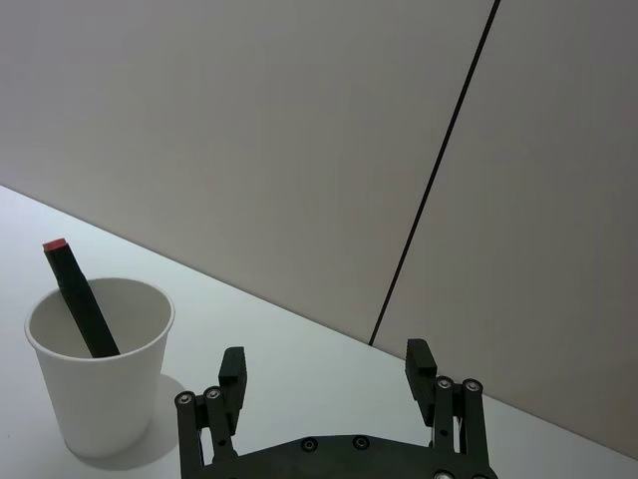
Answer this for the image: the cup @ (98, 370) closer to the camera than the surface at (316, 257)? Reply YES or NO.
YES.
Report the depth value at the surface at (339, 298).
21.0 inches.
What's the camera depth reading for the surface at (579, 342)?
17.7 inches.
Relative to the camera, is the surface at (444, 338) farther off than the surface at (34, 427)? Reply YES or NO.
YES.
